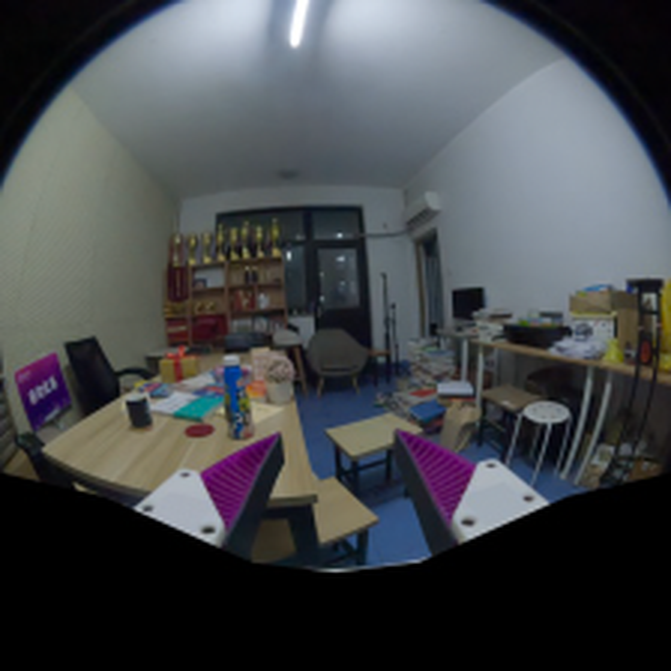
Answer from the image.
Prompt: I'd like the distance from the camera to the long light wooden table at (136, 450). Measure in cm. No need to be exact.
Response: From the lens, the long light wooden table at (136, 450) is about 45 centimetres away.

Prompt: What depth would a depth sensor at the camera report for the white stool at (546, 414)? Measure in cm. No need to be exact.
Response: The white stool at (546, 414) is at a depth of 103 centimetres.

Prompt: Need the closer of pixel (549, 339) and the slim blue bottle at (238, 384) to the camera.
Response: Of pixel (549, 339) and the slim blue bottle at (238, 384), the camera is closer to the slim blue bottle at (238, 384).

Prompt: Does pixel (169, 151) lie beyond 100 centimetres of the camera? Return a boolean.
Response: True

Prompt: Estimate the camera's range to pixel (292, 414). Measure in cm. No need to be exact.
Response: The camera sees pixel (292, 414) at a depth of 77 centimetres.

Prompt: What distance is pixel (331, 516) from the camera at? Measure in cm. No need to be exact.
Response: Relative to the camera, pixel (331, 516) sits at a depth of 73 centimetres.

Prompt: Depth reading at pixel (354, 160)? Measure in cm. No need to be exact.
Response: Seen from the camera, pixel (354, 160) lies at a depth of 295 centimetres.

